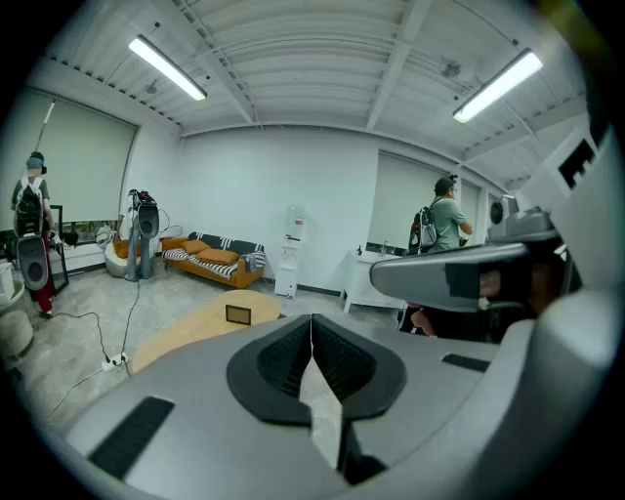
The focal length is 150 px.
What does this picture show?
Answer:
A wide fisheye view past a gripper into a white room with a sofa, tables, a water dispenser, and people wearing gear on their backs.
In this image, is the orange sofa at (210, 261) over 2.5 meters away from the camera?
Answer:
no
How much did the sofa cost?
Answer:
Can't tell from the photo.
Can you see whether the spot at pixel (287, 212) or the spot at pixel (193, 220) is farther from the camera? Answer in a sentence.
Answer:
Of the spot at pixel (287, 212) and the spot at pixel (193, 220), the more remote from the camera is the spot at pixel (193, 220).
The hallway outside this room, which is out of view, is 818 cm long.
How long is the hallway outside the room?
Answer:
818 cm.
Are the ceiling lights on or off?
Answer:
On.
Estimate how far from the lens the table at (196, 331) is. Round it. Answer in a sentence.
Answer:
The distance between the lens and the table at (196, 331) is 0.6 meters.
